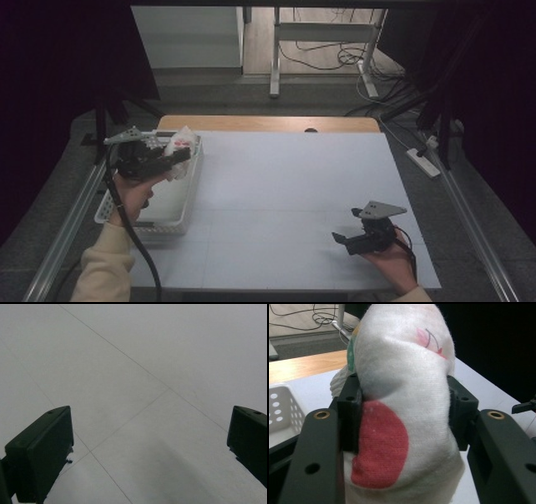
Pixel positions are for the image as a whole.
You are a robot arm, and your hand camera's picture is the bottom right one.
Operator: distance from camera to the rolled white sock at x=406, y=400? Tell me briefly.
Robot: The camera is separated from the rolled white sock at x=406, y=400 by 79 mm.
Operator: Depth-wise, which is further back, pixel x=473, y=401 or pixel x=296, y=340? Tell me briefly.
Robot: Of the two, pixel x=473, y=401 and pixel x=296, y=340, the farther is pixel x=296, y=340.
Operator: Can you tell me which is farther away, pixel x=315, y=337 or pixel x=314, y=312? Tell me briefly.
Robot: From the camera's viewpoint, the farther of pixel x=315, y=337 and pixel x=314, y=312 is pixel x=314, y=312.
